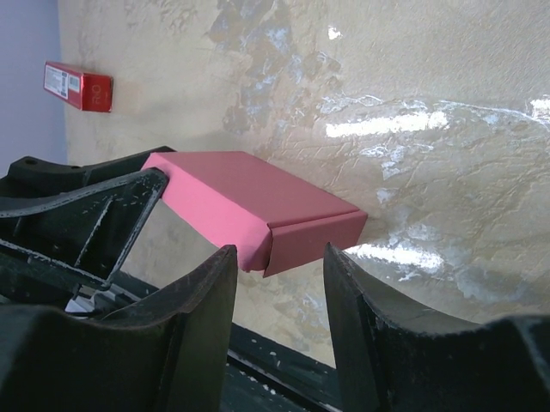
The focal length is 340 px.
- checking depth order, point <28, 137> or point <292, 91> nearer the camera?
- Out of point <28, 137> and point <292, 91>, closest to the camera is point <292, 91>.
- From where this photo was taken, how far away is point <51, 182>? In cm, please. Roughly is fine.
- The z-distance from the camera to point <51, 182> is 25 centimetres.
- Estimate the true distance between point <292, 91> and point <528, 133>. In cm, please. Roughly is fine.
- The Euclidean distance from point <292, 91> to point <528, 133> measures 15 centimetres.
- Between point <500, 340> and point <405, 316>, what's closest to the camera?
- The nearer to the camera, of point <500, 340> and point <405, 316>, is point <500, 340>.
